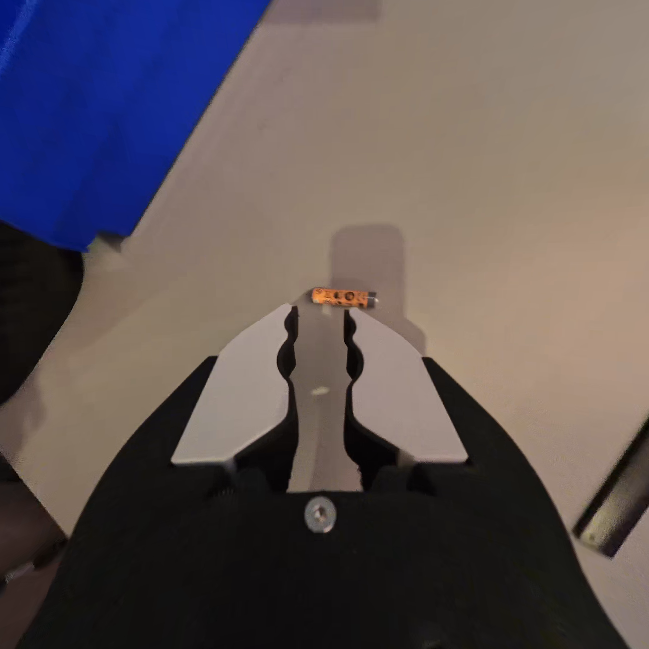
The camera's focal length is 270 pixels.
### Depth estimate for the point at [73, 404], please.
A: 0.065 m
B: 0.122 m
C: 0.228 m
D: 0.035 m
C

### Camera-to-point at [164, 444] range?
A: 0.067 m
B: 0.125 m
A

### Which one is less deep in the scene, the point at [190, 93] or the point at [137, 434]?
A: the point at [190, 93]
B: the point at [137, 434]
B

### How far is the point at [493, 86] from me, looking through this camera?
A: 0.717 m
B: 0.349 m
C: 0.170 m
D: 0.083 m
C

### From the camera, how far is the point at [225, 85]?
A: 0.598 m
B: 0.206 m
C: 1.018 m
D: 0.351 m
B

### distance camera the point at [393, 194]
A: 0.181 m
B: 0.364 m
A

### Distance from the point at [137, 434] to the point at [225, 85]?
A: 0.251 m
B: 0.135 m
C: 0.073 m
A

